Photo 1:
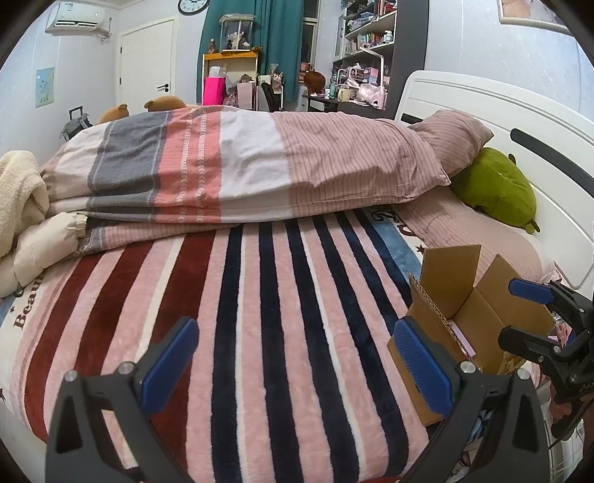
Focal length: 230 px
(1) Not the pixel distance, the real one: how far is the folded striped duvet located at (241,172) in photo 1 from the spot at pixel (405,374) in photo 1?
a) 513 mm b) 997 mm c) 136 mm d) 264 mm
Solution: a)
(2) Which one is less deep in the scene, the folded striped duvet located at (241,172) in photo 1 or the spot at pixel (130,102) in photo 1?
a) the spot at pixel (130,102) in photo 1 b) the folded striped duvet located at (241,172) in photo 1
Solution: b)
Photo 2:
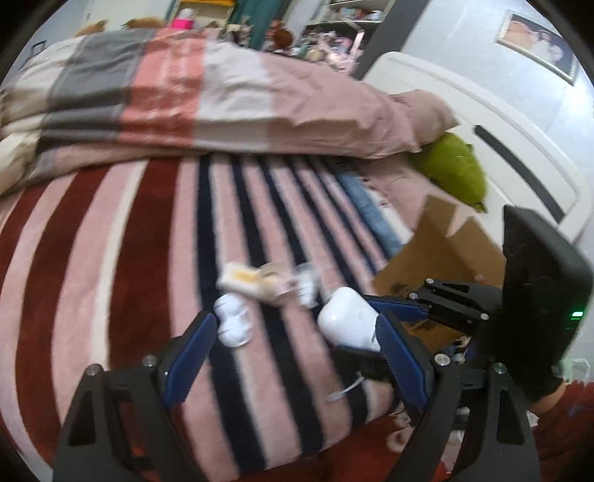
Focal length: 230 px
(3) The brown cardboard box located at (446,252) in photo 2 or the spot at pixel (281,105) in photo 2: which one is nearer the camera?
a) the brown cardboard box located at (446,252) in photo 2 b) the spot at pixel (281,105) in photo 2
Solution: a)
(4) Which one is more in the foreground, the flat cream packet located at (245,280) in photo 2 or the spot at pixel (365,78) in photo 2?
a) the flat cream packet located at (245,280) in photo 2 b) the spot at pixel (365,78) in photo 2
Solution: a)
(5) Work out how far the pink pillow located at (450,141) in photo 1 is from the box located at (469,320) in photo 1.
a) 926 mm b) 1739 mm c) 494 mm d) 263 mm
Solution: c)
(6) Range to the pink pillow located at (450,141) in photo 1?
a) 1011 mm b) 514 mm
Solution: b)
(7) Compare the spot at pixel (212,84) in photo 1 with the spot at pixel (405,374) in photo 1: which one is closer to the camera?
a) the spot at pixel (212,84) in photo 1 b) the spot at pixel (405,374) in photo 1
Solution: b)
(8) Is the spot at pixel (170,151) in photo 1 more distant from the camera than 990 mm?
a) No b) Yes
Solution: a)
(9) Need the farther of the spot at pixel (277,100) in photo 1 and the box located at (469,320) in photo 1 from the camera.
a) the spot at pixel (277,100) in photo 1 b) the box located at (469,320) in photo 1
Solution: a)
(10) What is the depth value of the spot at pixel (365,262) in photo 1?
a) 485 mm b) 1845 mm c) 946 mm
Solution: a)
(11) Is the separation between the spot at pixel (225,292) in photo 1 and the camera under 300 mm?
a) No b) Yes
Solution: a)
